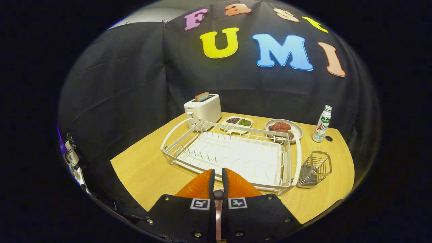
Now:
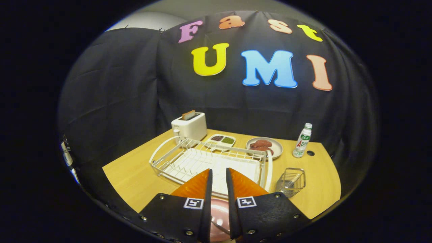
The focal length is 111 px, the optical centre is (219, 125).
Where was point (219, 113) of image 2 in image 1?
[233, 96]
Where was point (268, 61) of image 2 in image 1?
[281, 44]
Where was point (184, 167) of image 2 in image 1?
[201, 152]
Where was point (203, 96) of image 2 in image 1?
[216, 79]
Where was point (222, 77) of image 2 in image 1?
[235, 60]
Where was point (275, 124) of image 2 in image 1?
[293, 107]
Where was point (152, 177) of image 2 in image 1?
[164, 166]
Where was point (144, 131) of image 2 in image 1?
[154, 119]
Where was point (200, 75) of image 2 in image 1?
[211, 58]
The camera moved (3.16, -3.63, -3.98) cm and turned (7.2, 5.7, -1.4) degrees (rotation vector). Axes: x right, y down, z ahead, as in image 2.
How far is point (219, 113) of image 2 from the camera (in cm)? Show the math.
Same point in image 1: (233, 96)
Lens distortion: too large to triangulate
Estimated depth ≈ 80.5 cm
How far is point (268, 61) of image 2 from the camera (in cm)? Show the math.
Same point in image 1: (281, 44)
Lens distortion: too large to triangulate
Estimated depth ≈ 53.4 cm
